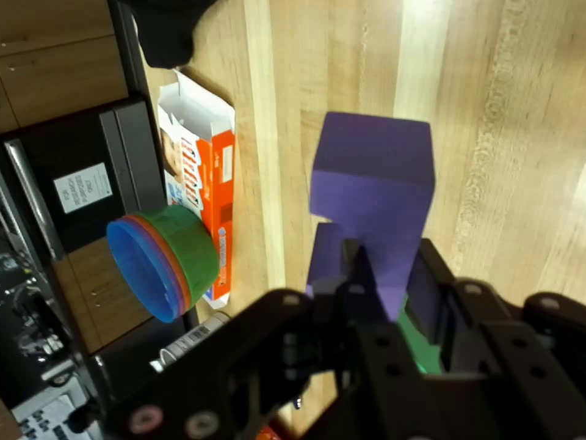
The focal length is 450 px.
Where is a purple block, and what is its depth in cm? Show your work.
Location: (373, 165)
Edge pixels: (309, 201), (425, 225)
Apparent size = √((425 − 309)² + (225 − 201)²) = 118 px
Actual size ≈ 4.0 cm
Depth = focal length × actual size ÷ apparent size = 450 × 4.0 ÷ 118 = 15.3 cm
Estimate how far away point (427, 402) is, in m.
0.08
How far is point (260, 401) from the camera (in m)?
0.10
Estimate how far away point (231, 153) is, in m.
0.41
